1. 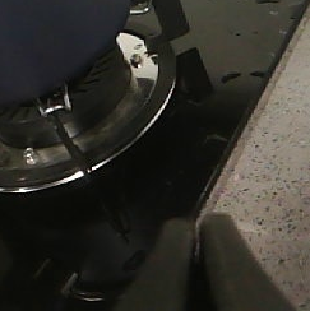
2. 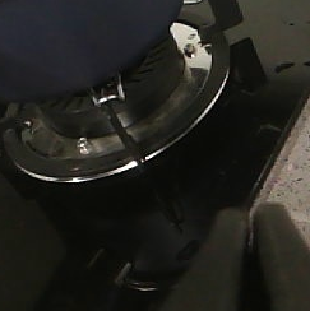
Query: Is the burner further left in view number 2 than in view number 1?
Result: no
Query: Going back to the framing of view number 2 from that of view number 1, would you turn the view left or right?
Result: left
